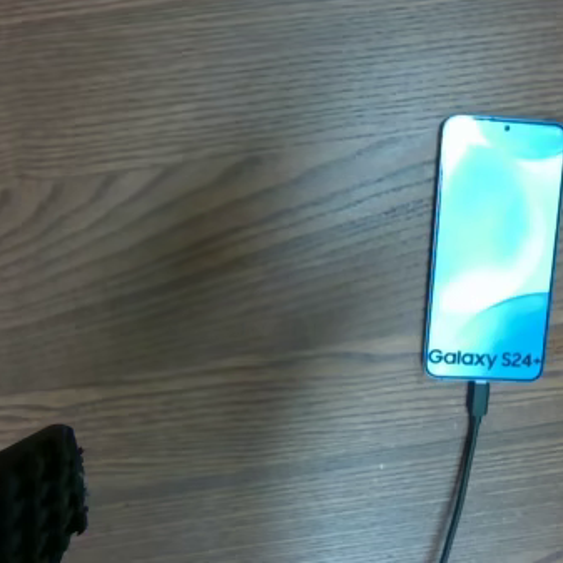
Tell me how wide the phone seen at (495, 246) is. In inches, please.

Approximately 2.9 inches

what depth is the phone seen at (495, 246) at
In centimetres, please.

Approximately 32.6 centimetres

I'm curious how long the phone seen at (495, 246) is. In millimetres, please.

Approximately 157 millimetres

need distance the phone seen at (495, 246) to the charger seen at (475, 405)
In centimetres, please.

Approximately 10.0 centimetres

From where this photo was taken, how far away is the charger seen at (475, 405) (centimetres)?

Approximately 34.0 centimetres

